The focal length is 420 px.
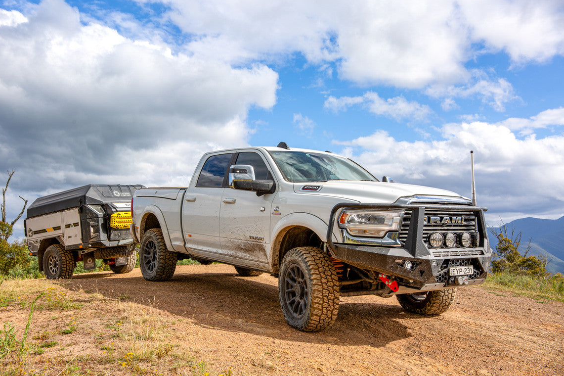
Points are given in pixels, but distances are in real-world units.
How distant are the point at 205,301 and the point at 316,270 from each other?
2401 millimetres

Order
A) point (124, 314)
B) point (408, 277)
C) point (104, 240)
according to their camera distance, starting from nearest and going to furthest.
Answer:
point (408, 277), point (124, 314), point (104, 240)

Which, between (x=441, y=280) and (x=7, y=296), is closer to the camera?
(x=441, y=280)

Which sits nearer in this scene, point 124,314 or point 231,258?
point 124,314

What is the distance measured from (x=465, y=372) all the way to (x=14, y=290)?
20.6ft

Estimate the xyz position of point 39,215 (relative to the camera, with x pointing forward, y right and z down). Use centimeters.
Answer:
(1049, -609, 69)

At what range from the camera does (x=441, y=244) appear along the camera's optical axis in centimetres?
433

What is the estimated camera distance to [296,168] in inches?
219

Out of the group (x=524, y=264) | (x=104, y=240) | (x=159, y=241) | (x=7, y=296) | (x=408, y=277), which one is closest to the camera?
(x=408, y=277)

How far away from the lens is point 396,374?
3.75m

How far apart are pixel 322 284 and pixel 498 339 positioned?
2419mm

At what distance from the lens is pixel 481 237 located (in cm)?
478

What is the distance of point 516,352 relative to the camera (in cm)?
466

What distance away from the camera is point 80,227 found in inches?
356

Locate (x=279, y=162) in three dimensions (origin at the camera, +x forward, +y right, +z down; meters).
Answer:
(5.60, -0.04, -0.34)

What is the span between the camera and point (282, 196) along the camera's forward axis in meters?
5.10

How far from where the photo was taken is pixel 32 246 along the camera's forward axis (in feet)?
35.4

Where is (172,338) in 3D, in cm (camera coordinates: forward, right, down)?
(411, -107, 147)

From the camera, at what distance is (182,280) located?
8.17 m

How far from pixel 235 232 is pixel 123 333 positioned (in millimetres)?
2120

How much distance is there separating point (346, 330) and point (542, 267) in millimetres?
19786

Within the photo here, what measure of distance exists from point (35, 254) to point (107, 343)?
860 cm

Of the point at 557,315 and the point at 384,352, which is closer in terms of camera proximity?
the point at 384,352
